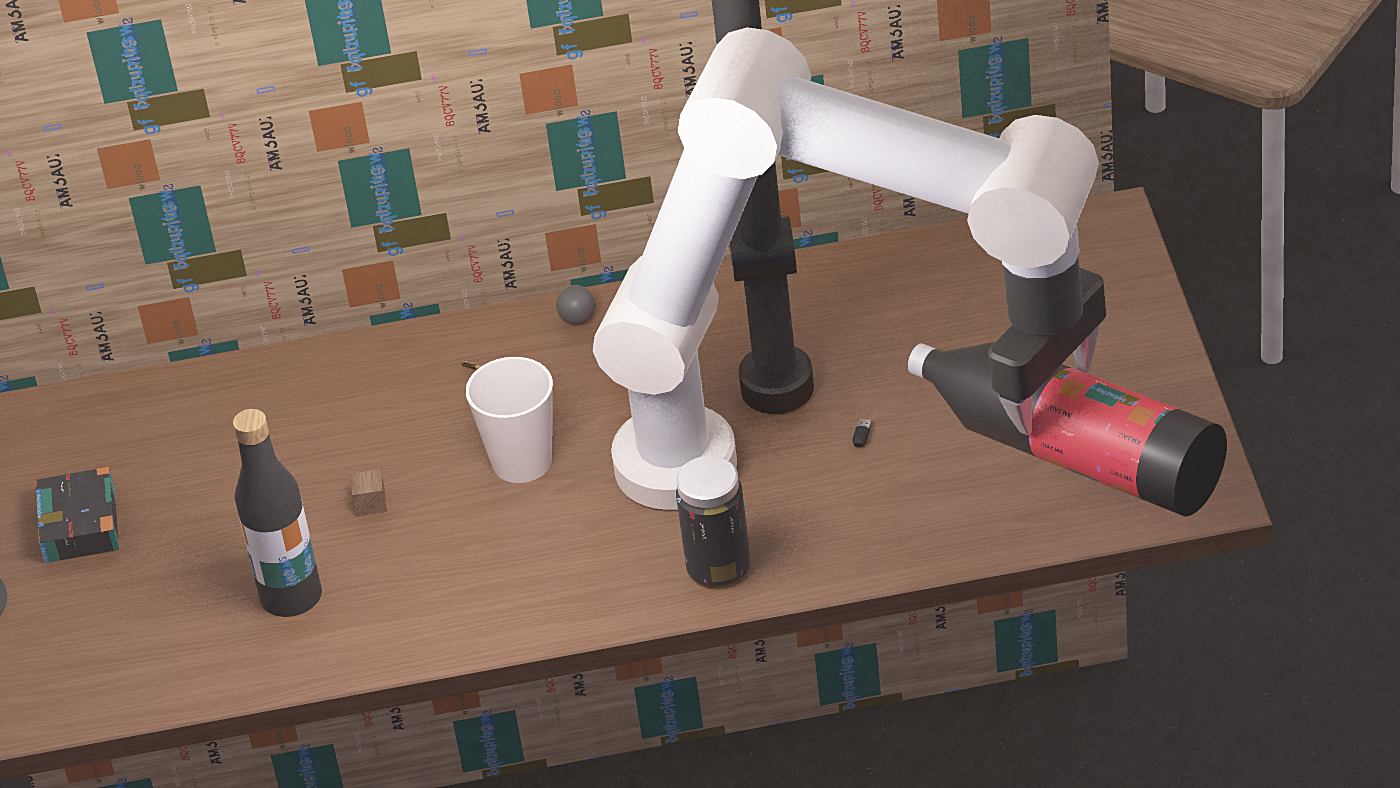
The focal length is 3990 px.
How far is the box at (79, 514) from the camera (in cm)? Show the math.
Real span ≈ 7.5 cm
Endpoints: (38, 521), (115, 508)
Apparent span = √((115 - 38)² + (521 - 508)²) = 78 px
Depth = focal length · real span / apparent span = 3990 · 7.5 / 78 = 383.7 cm
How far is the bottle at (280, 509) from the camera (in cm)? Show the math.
Real span ≈ 5.8 cm
Endpoints: (240, 519), (302, 505)
Apparent span = √((302 - 240)² + (519 - 505)²) = 64 px
Depth = focal length · real span / apparent span = 3990 · 5.8 / 64 = 361.6 cm
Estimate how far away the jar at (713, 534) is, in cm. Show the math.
Real span ≈ 12.8 cm
Endpoints: (704, 456), (720, 585)
Apparent span = √((720 - 704)² + (585 - 456)²) = 130 px
Depth = focal length · real span / apparent span = 3990 · 12.8 / 130 = 392.9 cm
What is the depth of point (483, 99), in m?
4.13
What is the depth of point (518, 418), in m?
3.81
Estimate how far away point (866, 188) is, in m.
4.30
